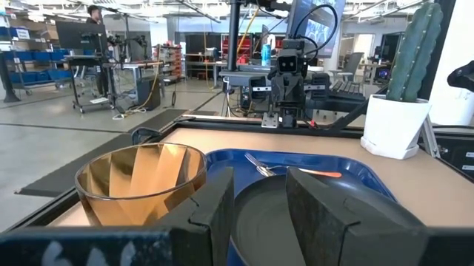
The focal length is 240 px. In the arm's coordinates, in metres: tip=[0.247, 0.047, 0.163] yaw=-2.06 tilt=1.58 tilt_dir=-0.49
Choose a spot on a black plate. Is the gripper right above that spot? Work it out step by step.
Black plate: pixel (264, 236)
Where the gripper would land: below the picture
Error right in the picture ≈ 0.024 m
Error up in the picture ≈ 0.146 m
Picture right, in the arm's axes = (cos(yaw), sin(yaw)) = (cos(-2.06), sin(-2.06)) = (-0.470, -0.883)
Picture up, in the arm's axes = (-sin(yaw), cos(yaw)) = (0.883, -0.470)
Move = error right · picture right + error up · picture up = 0.024 · (-0.470, -0.883) + 0.146 · (0.883, -0.470) = (0.118, -0.090) m
New position = tip + move = (0.247, 0.047) + (0.118, -0.090) = (0.365, -0.043) m
Distance to move = √(0.118² + (-0.090)²) = 0.148 m
Lined up (within 0.02 m)? 0.148 ≥ 0.02, so no
